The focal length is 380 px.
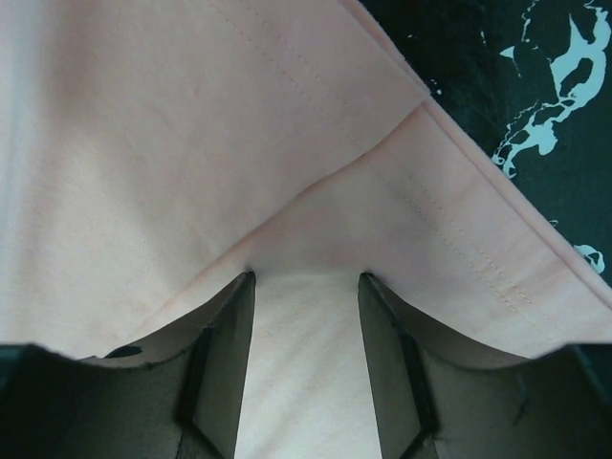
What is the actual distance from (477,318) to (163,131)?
0.142 m

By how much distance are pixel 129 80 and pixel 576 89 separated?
0.143 metres

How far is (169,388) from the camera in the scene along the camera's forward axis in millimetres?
60

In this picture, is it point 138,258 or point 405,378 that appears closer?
point 405,378

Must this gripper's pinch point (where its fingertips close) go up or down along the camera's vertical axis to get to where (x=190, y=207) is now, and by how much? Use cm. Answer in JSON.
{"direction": "up", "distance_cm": 2.9}

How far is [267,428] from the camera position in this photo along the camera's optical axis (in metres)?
0.193

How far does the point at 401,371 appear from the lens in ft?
0.272

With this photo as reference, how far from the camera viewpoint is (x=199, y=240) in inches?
5.66

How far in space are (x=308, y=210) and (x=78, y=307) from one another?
0.112 m

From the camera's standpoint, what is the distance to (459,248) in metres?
0.142

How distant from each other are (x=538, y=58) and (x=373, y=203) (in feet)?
0.220

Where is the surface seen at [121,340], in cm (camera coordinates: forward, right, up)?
(16.9, -8.5, -4.9)

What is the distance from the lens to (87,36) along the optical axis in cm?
11.8

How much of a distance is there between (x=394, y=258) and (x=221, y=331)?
7.7cm

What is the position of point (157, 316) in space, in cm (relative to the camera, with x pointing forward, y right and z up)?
(16.2, -6.6, -3.6)

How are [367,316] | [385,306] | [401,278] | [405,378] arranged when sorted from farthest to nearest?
[401,278] → [367,316] → [385,306] → [405,378]

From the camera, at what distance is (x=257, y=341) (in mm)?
167

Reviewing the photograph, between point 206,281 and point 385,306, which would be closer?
point 385,306

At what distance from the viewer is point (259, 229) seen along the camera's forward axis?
14.1 centimetres

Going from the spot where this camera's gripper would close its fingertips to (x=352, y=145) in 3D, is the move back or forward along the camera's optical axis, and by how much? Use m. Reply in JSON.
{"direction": "back", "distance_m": 0.022}

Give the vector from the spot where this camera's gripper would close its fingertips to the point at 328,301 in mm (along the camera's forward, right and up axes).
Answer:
(6, 10, -9)

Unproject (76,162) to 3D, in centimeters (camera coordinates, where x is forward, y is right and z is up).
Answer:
(13.6, -8.5, 2.6)

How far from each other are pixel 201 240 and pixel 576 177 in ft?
0.448

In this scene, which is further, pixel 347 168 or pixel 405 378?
pixel 347 168

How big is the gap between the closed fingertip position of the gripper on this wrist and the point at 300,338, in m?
0.031

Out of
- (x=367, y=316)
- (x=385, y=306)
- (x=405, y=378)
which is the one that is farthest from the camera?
(x=367, y=316)

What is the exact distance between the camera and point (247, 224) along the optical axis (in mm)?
140
